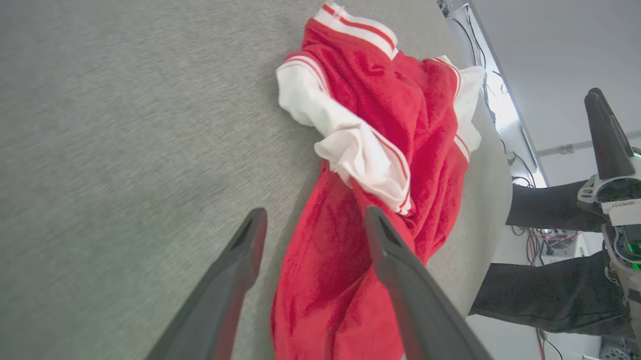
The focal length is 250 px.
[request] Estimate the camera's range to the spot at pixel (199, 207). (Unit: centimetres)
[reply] roughly 15.2cm
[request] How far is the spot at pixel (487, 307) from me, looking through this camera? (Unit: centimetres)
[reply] roughly 59.8cm
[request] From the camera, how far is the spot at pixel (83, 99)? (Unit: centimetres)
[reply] roughly 13.3cm
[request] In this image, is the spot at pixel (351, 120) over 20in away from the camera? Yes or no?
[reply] no
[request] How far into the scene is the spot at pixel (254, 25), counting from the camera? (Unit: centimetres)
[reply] roughly 20.2cm
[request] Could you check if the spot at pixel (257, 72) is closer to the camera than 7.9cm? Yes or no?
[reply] no
